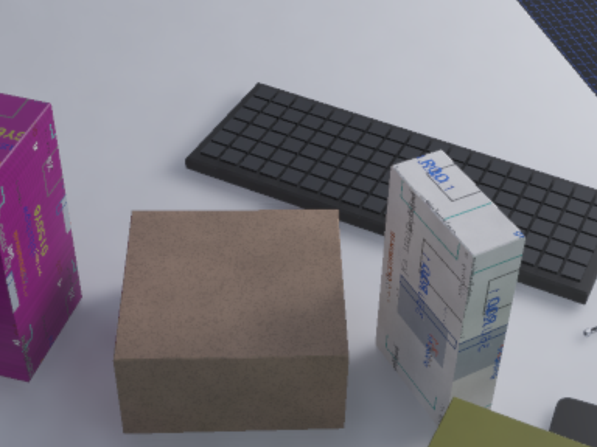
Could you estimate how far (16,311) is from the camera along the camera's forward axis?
0.769 metres

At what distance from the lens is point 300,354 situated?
73.4 cm

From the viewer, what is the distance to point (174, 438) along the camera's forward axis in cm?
77.8

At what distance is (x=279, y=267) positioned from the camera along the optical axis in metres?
0.794

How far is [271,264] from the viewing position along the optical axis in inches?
31.34

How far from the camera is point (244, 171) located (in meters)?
0.970

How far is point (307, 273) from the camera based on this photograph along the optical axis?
0.790 m

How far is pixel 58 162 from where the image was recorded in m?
0.785

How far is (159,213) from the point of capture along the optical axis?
0.834 meters

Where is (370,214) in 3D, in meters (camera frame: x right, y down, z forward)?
(0.059, -0.007, 0.931)
